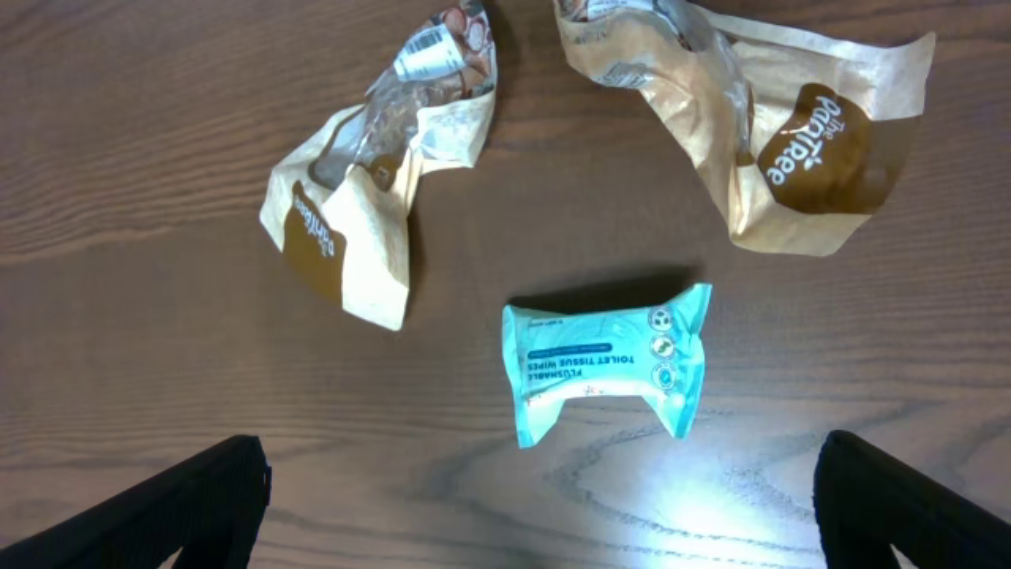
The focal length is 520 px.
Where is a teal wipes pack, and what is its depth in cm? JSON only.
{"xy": [623, 353], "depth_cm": 27.5}
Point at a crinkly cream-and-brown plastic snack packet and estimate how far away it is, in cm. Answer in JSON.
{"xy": [787, 105], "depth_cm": 25.9}
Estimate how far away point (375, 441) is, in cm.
37.1
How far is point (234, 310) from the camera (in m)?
0.402
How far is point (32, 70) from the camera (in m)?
0.458
